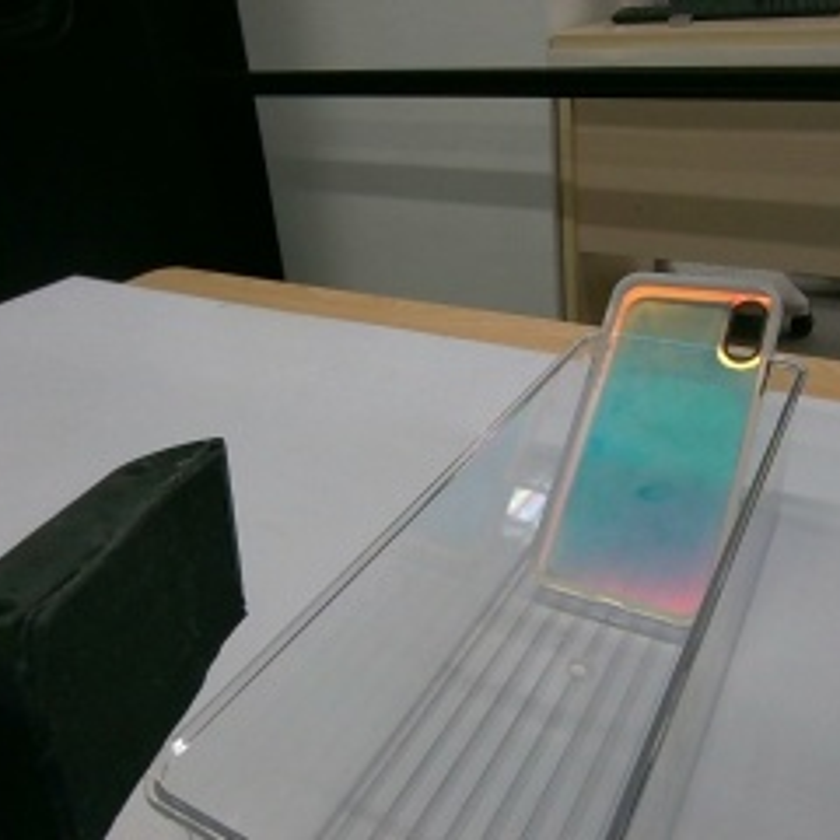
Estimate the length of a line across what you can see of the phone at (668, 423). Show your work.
Real size ~ 14.7 cm
Opposite edges: (613, 607), (712, 278)
Size in pixels = sqrt((712 - 613)**2 + (607 - 278)**2) = 344 px
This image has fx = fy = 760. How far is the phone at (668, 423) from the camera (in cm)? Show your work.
Depth = focal length * real size / size in pixels = 760 * 14.7 / 344 = 32.5 cm
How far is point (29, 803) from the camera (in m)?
0.06
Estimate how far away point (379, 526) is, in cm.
35.0
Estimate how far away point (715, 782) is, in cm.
23.0
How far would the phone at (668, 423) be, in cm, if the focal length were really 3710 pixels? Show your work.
Depth = focal length * real size / size in pixels = 3710 * 14.7 / 344 = 158.5 cm
